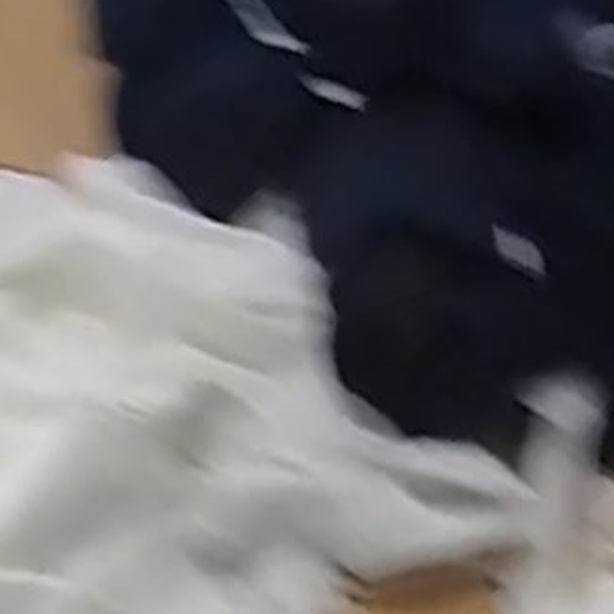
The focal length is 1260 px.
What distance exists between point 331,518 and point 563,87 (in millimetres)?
279

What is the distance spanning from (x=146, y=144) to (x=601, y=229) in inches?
13.62

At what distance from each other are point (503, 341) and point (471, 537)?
0.430ft

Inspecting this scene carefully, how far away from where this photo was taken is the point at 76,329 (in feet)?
2.526

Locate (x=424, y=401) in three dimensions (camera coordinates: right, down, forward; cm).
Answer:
(7.1, 5.7, 77.7)

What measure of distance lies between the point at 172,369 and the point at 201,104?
0.250 meters

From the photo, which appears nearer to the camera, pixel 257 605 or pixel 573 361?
pixel 257 605

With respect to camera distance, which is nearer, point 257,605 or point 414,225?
point 257,605

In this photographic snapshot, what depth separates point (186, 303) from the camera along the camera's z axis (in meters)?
0.784

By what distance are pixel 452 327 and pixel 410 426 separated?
65mm

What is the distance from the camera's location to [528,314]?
0.766 meters

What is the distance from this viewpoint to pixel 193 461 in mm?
721

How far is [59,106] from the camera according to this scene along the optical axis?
0.992 meters

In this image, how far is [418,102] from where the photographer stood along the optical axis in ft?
2.692

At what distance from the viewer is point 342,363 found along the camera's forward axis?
2.561 ft

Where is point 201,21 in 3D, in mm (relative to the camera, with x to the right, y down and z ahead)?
(-79, -214, 934)

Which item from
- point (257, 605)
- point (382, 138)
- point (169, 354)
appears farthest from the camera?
point (382, 138)

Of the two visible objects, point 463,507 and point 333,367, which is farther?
point 333,367

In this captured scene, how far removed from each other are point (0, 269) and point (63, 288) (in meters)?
0.047

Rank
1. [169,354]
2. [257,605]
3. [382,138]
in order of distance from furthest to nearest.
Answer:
[382,138], [169,354], [257,605]

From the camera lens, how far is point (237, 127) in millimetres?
903

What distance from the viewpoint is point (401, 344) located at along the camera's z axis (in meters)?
0.773

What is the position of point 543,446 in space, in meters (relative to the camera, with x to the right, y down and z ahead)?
(0.141, 0.083, 0.768)
